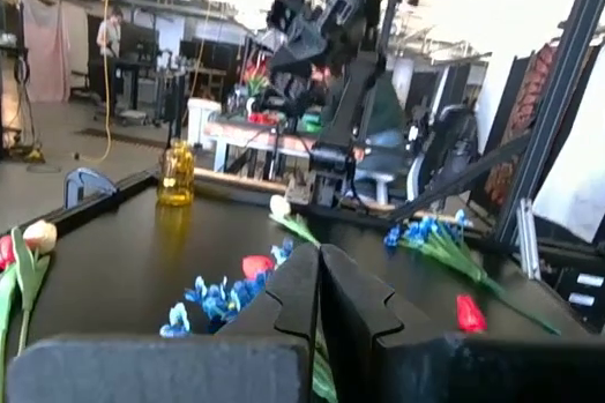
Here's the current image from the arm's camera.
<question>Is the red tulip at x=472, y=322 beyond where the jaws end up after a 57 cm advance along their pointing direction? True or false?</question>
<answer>False</answer>
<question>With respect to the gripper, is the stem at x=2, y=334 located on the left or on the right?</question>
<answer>Left</answer>
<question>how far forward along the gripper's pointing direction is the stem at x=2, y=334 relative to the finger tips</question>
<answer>Around 6.3 in</answer>
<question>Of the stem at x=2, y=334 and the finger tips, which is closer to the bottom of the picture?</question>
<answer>The stem at x=2, y=334</answer>
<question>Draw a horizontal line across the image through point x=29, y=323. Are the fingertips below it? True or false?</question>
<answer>False</answer>
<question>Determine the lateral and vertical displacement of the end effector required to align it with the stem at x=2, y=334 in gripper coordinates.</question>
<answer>Left 10.0 in / down 6.4 in</answer>
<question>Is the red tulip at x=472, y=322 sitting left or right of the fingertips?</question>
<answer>Right</answer>
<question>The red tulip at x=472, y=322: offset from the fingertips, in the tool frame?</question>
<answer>Right 7.8 in / down 8.6 in / forward 9.8 in</answer>
